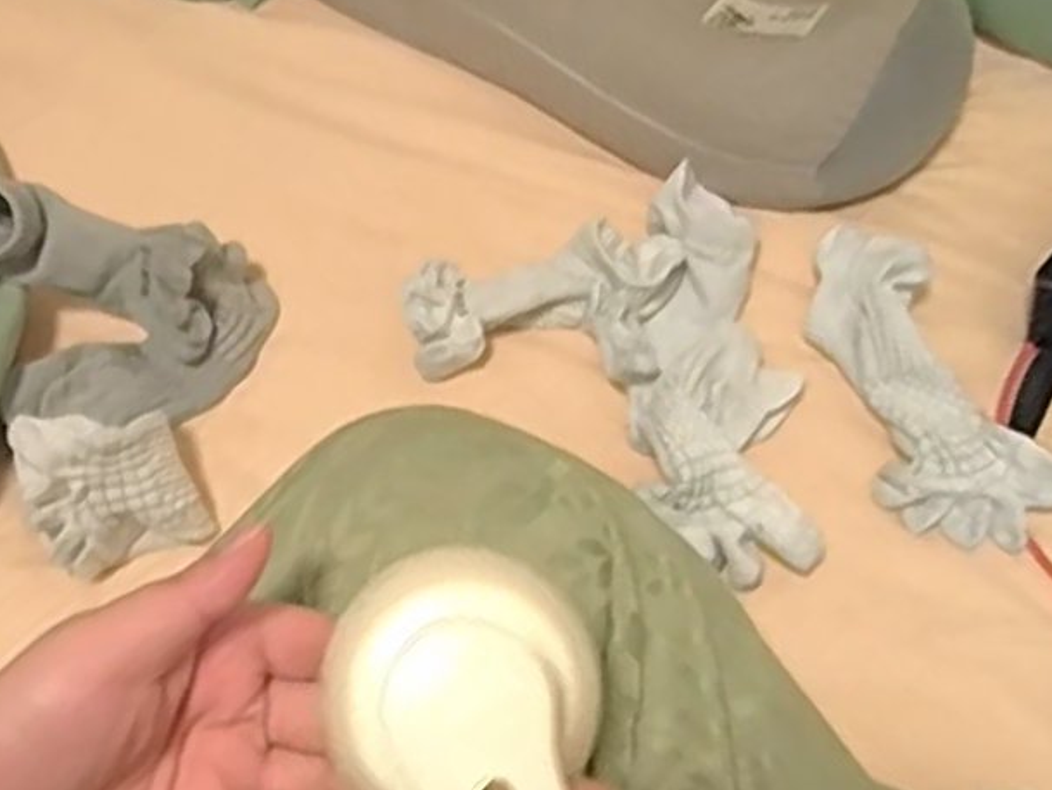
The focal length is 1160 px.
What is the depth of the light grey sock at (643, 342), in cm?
60.3
